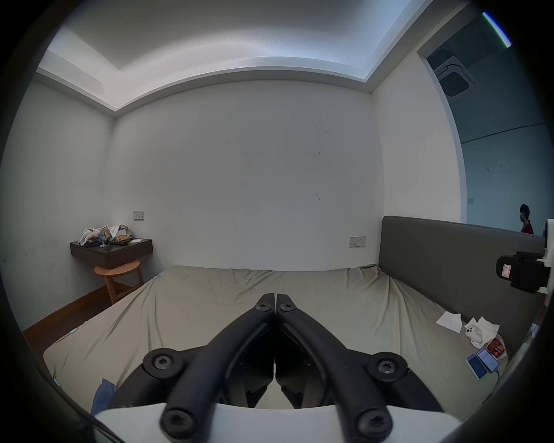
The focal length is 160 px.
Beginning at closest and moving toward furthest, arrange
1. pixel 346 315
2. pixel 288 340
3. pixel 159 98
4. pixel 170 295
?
pixel 288 340
pixel 346 315
pixel 170 295
pixel 159 98

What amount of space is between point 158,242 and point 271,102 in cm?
173.0

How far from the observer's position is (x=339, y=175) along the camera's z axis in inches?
52.45

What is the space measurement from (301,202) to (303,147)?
1.579 feet

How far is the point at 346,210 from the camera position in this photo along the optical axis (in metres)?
1.36

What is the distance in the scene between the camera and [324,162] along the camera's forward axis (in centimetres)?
132.2

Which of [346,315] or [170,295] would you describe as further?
[170,295]

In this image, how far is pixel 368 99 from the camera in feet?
4.15

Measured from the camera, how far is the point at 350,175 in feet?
4.37

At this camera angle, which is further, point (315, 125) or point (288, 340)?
point (315, 125)

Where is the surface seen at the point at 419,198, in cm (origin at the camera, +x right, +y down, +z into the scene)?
(103.5, -17.4, 89.7)

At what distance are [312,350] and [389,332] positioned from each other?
0.83 meters

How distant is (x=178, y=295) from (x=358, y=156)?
1805mm

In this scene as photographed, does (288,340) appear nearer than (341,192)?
Yes

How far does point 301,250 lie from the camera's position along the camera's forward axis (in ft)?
4.52

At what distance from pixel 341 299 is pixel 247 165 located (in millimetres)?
1223

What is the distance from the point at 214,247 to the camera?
136.5 centimetres

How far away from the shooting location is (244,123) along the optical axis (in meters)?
1.28

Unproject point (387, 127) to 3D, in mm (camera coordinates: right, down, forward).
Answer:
(1038, -892, 1154)

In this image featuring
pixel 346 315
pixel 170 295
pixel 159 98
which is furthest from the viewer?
pixel 159 98

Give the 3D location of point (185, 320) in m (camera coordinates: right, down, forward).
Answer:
(-0.464, 0.493, 0.649)

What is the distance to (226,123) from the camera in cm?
127.3

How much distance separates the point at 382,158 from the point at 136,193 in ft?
8.34
